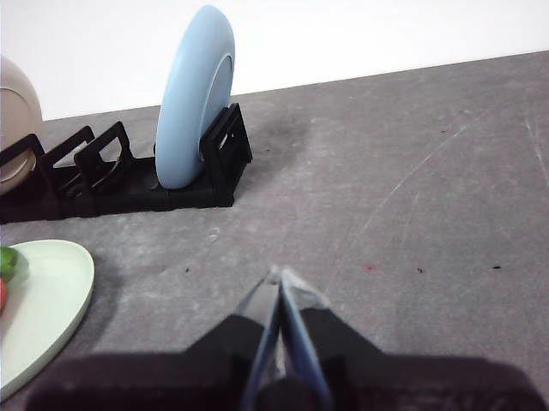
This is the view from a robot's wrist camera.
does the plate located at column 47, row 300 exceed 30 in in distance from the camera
no
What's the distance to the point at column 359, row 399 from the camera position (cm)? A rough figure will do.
5 cm
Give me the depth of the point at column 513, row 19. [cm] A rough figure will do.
64 cm
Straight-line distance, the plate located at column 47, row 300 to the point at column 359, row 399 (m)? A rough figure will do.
0.37 m
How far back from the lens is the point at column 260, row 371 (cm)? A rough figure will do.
9 cm
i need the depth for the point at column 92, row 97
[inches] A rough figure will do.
33 in
